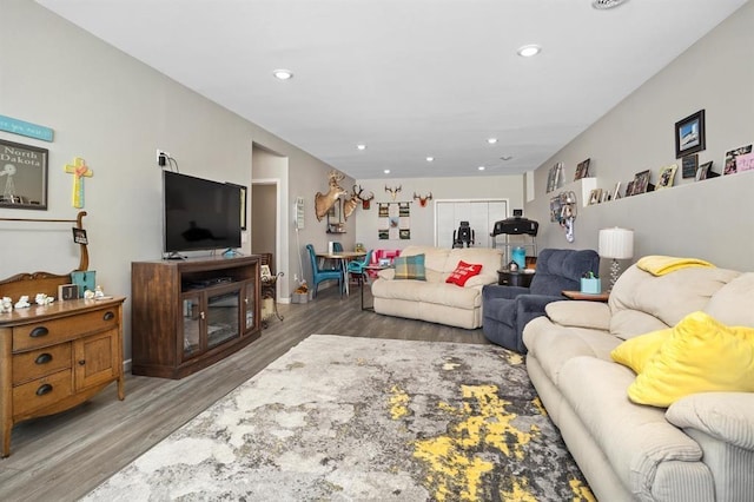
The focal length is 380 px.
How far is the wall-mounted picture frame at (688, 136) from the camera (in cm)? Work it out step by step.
Opposite edges: (704, 109), (676, 158)
Physical size ≈ 43.2 cm
Apparent size = √((704 - 676)² + (158 - 109)²) = 56 px
Distance from the camera = focal length · physical size / apparent size = 380 · 43.2 / 56 = 293.1 cm
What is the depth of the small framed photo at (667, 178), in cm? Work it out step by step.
Opposite edges: (677, 164), (657, 189)
Physical size ≈ 26.5 cm
Apparent size = √((677 - 657)² + (189 - 164)²) = 32 px
Distance from the camera = focal length · physical size / apparent size = 380 · 26.5 / 32 = 314.7 cm
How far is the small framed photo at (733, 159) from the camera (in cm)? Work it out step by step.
Opposite edges: (749, 144), (723, 174)
Physical size ≈ 26.1 cm
Apparent size = √((749 - 723)² + (174 - 144)²) = 40 px
Distance from the camera = focal length · physical size / apparent size = 380 · 26.1 / 40 = 247.9 cm
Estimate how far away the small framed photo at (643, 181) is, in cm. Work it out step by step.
Opposite edges: (642, 170), (642, 193)
Physical size ≈ 21.5 cm
Apparent size = 193 - 170 = 23 px
Distance from the camera = focal length · physical size / apparent size = 380 · 21.5 / 23 = 355.2 cm
